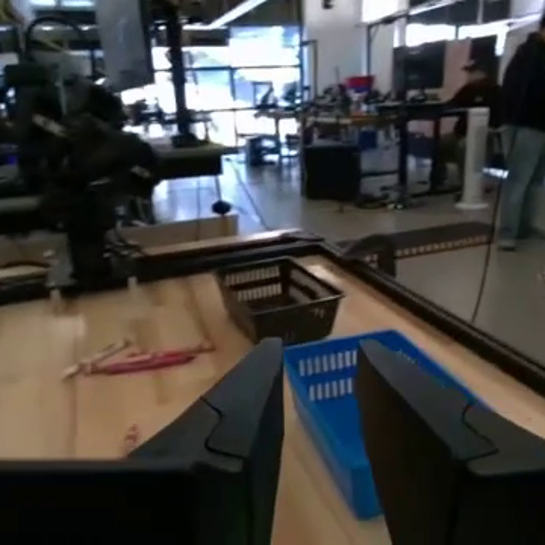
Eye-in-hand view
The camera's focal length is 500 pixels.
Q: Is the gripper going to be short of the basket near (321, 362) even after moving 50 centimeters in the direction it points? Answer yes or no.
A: No.
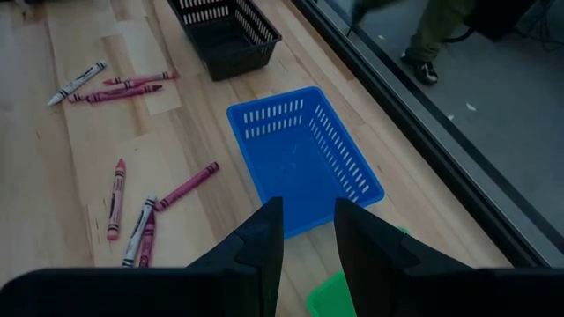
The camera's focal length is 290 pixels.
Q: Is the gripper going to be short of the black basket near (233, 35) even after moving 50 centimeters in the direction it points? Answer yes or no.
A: No.
